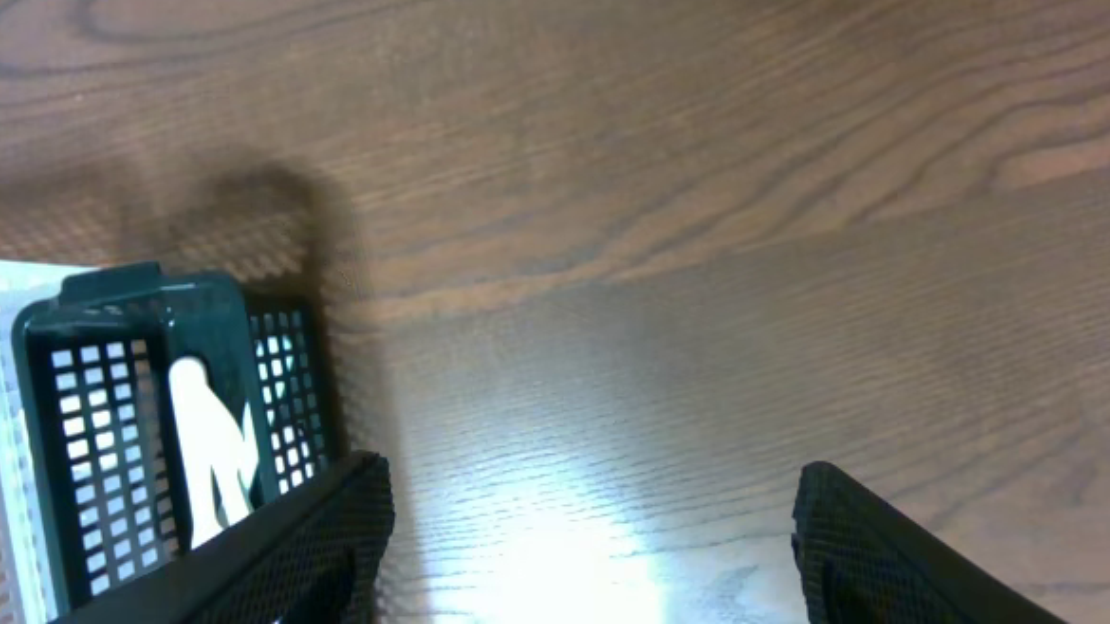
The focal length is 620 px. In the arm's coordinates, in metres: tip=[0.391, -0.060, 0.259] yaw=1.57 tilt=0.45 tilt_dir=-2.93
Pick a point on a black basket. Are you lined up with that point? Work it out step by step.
Black basket: at (120, 422)
Where the gripper would land: (637, 345)
Gap right in the picture ≈ -0.300 m
Gap up in the picture ≈ -0.047 m
Picture right, in the arm's axes = (cos(yaw), sin(yaw)) = (cos(1.57), sin(1.57)) = (0.001, 1.000)
Picture up, in the arm's axes = (-sin(yaw), cos(yaw)) = (-1.000, 0.001)
Move = gap right × picture right + gap up × picture up = -0.300 × (0.001, 1.000) + (-0.047) × (-1.000, 0.001) = (0.047, -0.300) m
New position = tip + move = (0.391, -0.060) + (0.047, -0.300) = (0.438, -0.360) m
Length of the move = √(0.047² + (-0.300)²) = 0.304 m
Lined up (within 0.02 m)? 0.304 ≥ 0.02, so no
